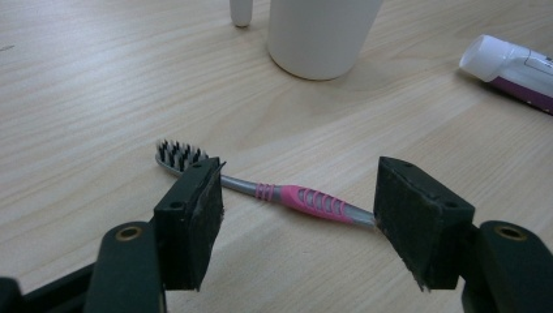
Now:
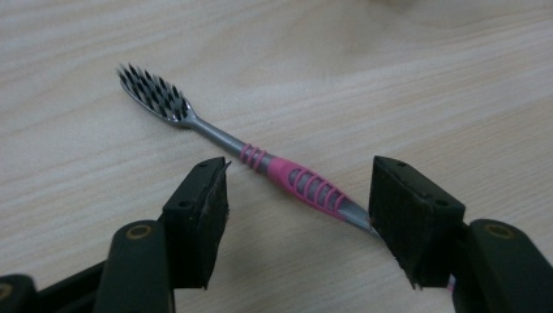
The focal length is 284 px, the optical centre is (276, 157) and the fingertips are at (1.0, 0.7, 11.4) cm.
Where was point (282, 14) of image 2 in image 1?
[260, 102]
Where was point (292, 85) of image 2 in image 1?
[280, 141]
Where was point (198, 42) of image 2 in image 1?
[206, 127]
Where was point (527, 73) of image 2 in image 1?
[436, 105]
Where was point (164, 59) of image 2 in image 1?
[185, 140]
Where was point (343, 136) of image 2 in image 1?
[329, 167]
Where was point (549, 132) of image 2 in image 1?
[471, 136]
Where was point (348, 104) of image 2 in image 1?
[325, 145]
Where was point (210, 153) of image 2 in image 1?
[230, 198]
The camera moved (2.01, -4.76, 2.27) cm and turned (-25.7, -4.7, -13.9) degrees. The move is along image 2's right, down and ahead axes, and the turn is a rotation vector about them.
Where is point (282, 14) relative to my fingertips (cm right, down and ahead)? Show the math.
Match in image 1: (260, 102)
Lens distortion: small
With the camera's turn undone = (260, 102) rotated by (25.7, 4.7, 13.9) degrees = (317, -53)
Parallax in y = -53 − 14 = -67 px
Pixels from centre = -53 − 157 = -210 px
Depth = (focal length × move down − pixels from centre × move ahead) / parallax = (284 × (-4.76) − (-210) × 2.27) / (-67) = (-1351.84 − (-476.7)) / (-67) = -875.14 / (-67) = 13.1 cm
Right of the camera = (x − centre x) × depth / focal length = (282 − 276) × 13.1 / 284 = 0.3 cm
Down from the camera = (y − centre y) × depth / focal length = (14 − 157) × 13.1 / 284 = -6.6 cm
From the fingertips = (right, down, depth) − fingertips = (0.3, -6.6, 13.1) − (1.0, 0.7, 11.4) = (-0.7, -7.3, 1.7) cm
Between the fingers? no
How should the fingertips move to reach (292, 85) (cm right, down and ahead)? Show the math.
Match in image 1: (280, 141)
Lens distortion: small
With the camera's turn undone = (280, 141) rotated by (25.7, 4.7, 13.9) degrees = (327, 6)
Parallax in y = 6 − 85 = -79 px
Pixels from centre = 6 − 157 = -151 px
Depth = (focal length × move down − pixels from centre × move ahead) / parallax = (284 × (-4.76) − (-151) × 2.27) / (-79) = (-1351.84 − (-342.77)) / (-79) = -1009.07 / (-79) = 12.8 cm
Right of the camera = (x − centre x) × depth / focal length = (292 − 276) × 12.8 / 284 = 0.7 cm
Down from the camera = (y − centre y) × depth / focal length = (85 − 157) × 12.8 / 284 = -3.2 cm
From the fingertips = (right, down, depth) − fingertips = (0.7, -3.2, 12.8) − (1.0, 0.7, 11.4) = (-0.3, -3.9, 1.4) cm
Between the fingers? no
